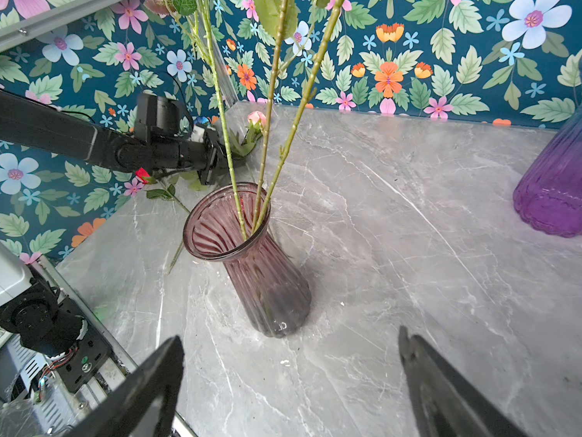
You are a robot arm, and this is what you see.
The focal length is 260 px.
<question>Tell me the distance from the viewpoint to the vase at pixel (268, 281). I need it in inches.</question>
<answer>12 inches</answer>
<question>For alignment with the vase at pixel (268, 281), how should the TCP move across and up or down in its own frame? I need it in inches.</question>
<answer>1 inch left; 5 inches down</answer>
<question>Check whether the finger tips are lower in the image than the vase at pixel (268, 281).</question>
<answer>yes</answer>
